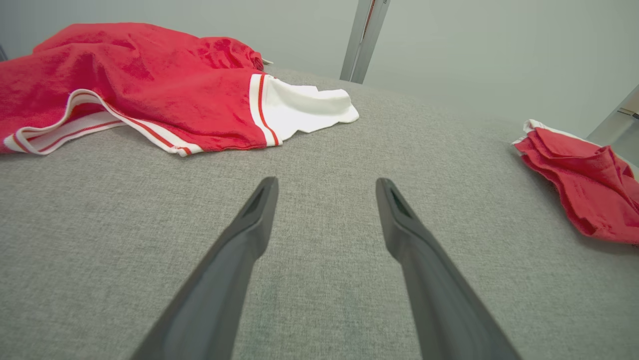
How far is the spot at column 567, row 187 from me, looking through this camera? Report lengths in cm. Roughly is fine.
The spot at column 567, row 187 is at a depth of 24cm.
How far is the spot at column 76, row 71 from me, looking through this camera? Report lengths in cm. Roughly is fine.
The spot at column 76, row 71 is at a depth of 20cm.
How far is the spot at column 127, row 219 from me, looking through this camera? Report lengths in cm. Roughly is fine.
The spot at column 127, row 219 is at a depth of 16cm.
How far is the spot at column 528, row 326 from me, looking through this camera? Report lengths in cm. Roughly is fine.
The spot at column 528, row 326 is at a depth of 16cm.
